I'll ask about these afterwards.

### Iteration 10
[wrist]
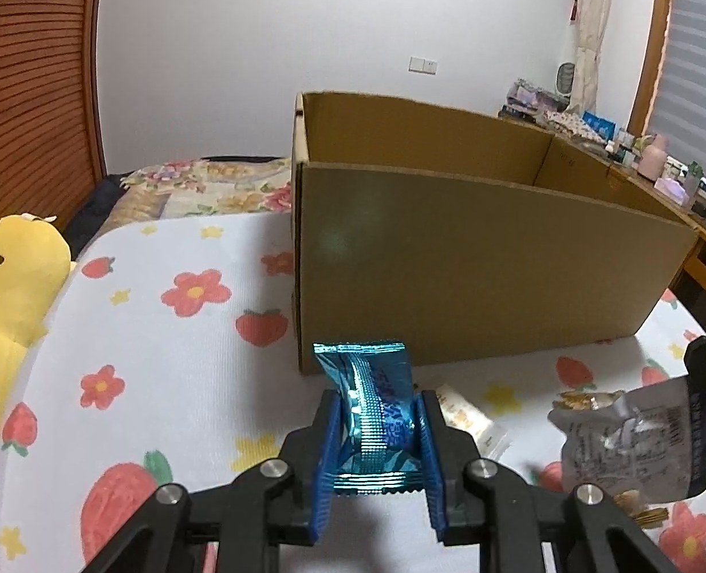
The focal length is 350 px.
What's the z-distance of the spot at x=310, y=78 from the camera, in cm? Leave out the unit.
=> 170.9
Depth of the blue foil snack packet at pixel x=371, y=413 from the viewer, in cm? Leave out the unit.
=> 11.2
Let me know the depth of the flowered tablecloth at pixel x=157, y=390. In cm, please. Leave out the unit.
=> 17.6

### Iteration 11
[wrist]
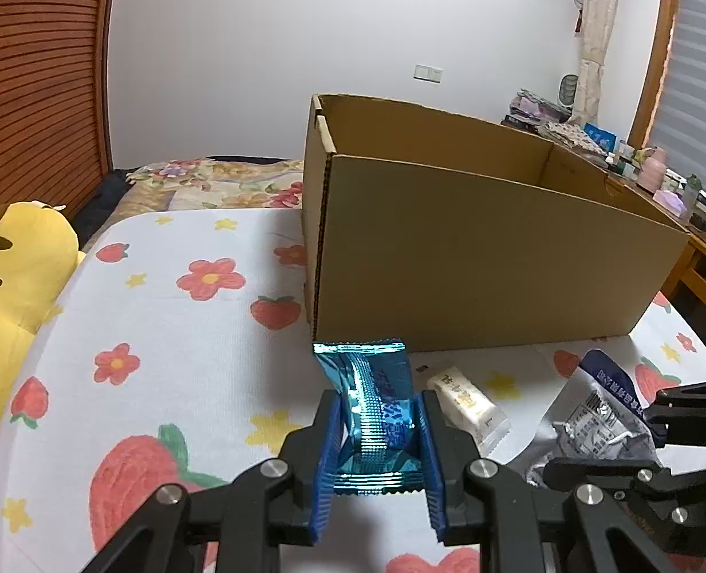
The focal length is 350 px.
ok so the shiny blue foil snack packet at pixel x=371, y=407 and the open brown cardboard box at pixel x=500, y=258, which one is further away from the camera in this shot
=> open brown cardboard box
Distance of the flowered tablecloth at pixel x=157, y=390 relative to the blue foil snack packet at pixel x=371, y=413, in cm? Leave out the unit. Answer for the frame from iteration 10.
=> 13.7
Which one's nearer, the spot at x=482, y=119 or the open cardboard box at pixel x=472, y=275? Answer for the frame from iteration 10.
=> open cardboard box at pixel x=472, y=275
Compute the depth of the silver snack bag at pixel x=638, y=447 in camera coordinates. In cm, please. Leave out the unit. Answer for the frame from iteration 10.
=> 10.0
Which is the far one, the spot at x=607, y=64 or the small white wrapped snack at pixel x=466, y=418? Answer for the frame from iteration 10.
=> spot at x=607, y=64
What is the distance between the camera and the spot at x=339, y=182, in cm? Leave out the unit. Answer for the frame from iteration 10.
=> 12.6
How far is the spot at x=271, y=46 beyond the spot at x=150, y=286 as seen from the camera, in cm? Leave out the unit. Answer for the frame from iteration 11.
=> 131.4
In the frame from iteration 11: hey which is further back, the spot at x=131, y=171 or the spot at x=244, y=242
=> spot at x=131, y=171
